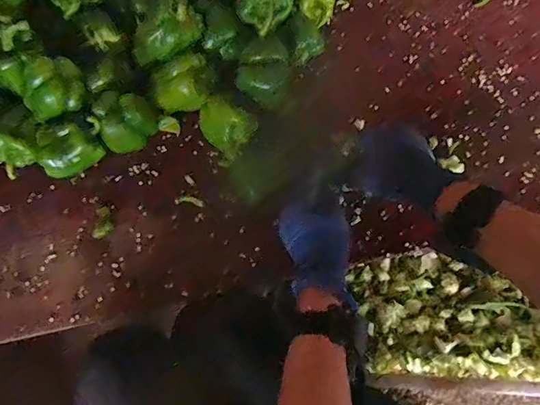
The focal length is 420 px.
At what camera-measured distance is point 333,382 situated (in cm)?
37.8

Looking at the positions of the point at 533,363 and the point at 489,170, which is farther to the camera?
the point at 533,363

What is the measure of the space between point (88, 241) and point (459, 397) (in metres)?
0.720

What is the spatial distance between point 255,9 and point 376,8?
23.2cm

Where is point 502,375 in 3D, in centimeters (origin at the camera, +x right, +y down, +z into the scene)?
(42.2, 31.5, 75.6)

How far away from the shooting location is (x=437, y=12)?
0.639m

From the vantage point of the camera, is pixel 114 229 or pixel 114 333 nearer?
pixel 114 333

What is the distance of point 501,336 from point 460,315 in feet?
0.257

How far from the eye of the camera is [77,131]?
50.2cm

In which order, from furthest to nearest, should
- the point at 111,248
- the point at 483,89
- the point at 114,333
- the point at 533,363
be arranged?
the point at 533,363 → the point at 483,89 → the point at 111,248 → the point at 114,333

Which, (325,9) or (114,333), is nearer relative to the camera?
(114,333)

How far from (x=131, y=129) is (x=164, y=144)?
4.9cm

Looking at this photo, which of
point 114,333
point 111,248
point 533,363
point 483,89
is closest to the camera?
point 114,333

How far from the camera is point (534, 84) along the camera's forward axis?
593mm

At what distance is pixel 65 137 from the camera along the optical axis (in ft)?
1.633

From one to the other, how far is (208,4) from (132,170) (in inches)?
9.42

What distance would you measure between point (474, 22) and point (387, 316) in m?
0.514

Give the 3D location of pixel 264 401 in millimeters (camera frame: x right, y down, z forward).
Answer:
(-5, 212, 442)

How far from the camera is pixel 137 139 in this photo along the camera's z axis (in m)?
0.530

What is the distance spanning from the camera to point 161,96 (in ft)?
1.768

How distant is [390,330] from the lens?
76.7 cm

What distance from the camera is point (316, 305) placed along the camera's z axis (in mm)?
408

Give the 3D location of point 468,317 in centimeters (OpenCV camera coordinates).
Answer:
(37.8, 21.9, 79.1)
